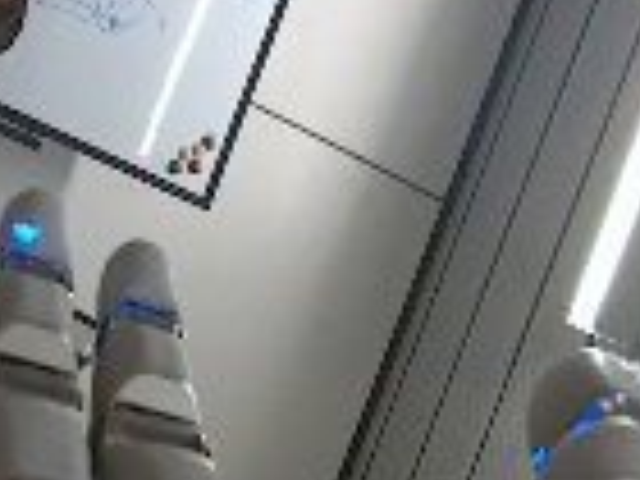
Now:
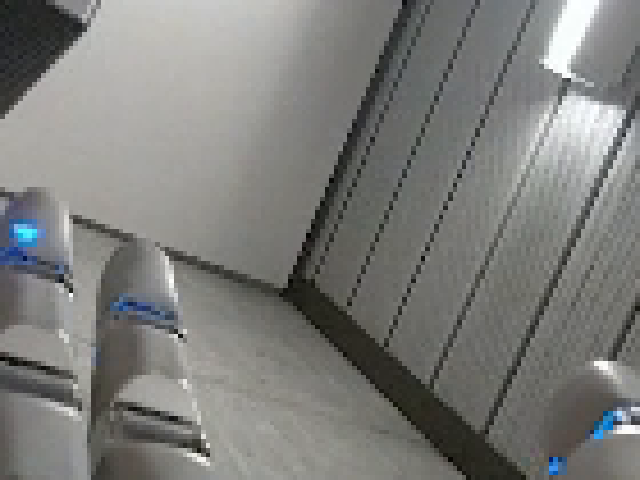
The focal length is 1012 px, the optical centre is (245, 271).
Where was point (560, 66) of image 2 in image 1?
[583, 323]
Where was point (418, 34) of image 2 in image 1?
[439, 285]
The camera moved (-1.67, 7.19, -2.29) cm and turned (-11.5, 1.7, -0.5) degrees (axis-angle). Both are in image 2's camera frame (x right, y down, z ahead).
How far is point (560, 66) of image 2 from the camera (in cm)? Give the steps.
Match in image 1: (583, 323)
Lens distortion: small, but non-square pixels can throw off triangulation
Depth ≈ 181.8 cm
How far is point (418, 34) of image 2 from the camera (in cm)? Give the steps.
Match in image 1: (439, 285)
Lens distortion: small, but non-square pixels can throw off triangulation
Depth ≈ 238.9 cm
